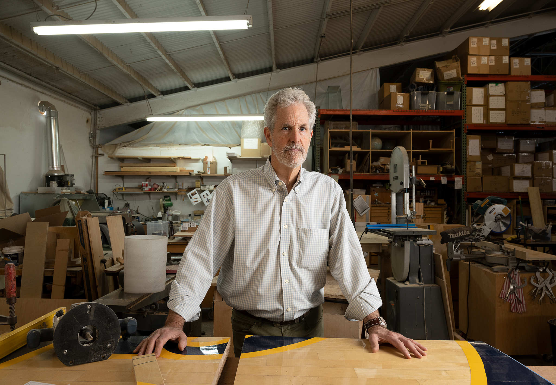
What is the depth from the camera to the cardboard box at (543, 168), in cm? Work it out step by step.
Opposite edges: (532, 169), (552, 169)
Actual size across the view ≈ 32.2 cm
Size in pixels = 552 − 532 = 20 px
Focal length ≈ 310 px
Distance from the camera = focal length × actual size / size in pixels = 310 × 32.2 / 20 = 499.1 cm
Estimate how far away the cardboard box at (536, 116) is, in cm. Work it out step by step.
Opposite edges: (537, 107), (537, 123)
Actual size across the view ≈ 27.3 cm
Size in pixels = 123 − 107 = 16 px
Distance from the camera = focal length × actual size / size in pixels = 310 × 27.3 / 16 = 528.9 cm
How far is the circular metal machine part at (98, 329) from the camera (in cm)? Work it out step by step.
Opposite edges: (53, 333), (120, 333)
Actual size across the view ≈ 19.4 cm
Size in pixels = 120 − 53 = 67 px
Distance from the camera = focal length × actual size / size in pixels = 310 × 19.4 / 67 = 89.8 cm
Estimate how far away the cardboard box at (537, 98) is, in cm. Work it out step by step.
Opposite edges: (537, 89), (537, 106)
Actual size across the view ≈ 29.0 cm
Size in pixels = 106 − 89 = 17 px
Distance from the camera = focal length × actual size / size in pixels = 310 × 29.0 / 17 = 528.8 cm
